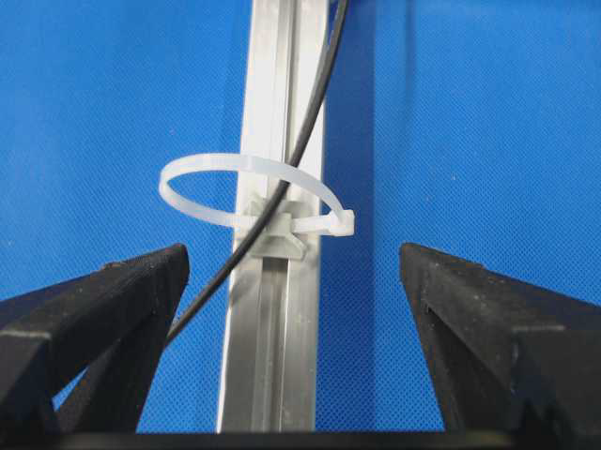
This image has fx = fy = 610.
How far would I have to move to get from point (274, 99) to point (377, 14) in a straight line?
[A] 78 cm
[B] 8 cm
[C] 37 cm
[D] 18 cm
[B] 8 cm
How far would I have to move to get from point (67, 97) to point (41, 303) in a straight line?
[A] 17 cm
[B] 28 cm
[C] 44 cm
[A] 17 cm
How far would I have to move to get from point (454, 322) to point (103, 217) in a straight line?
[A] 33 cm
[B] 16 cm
[B] 16 cm
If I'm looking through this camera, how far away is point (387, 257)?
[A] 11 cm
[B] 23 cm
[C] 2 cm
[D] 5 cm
[B] 23 cm
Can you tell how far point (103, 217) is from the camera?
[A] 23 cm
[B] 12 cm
[A] 23 cm
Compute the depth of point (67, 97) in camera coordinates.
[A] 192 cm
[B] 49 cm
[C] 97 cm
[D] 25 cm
[D] 25 cm
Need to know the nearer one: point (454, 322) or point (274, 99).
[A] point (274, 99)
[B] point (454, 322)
[B] point (454, 322)
